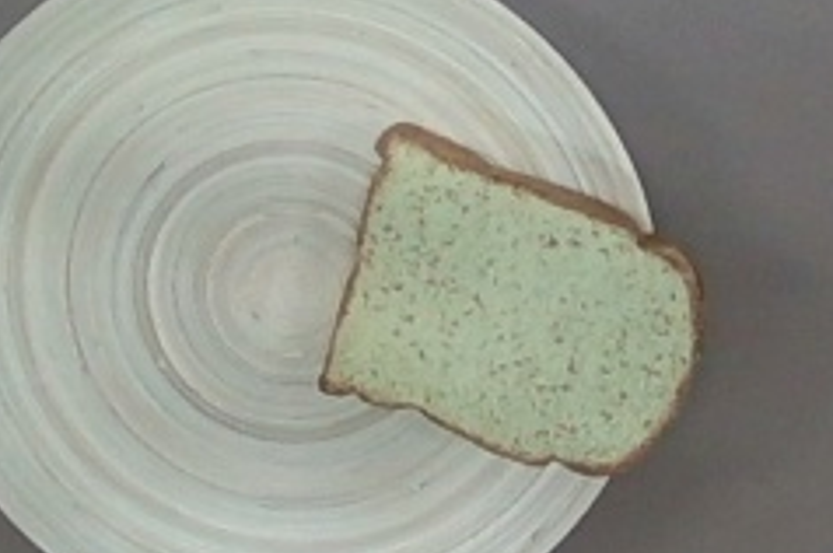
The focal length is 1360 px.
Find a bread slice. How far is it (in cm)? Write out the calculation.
Position in the image: (516, 313)
Endpoints: (357, 253), (690, 373)
Span in the image = √((690 - 357)² + (373 - 253)²) = 354 px
Real span ≈ 14.0 cm
Distance = focal length · real span / span in the image = 1360 · 14.0 / 354 = 53.8 cm
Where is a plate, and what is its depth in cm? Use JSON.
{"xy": [148, 173], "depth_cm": 55.1}
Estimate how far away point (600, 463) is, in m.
0.539
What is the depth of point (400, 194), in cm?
53.2
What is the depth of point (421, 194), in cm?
52.9
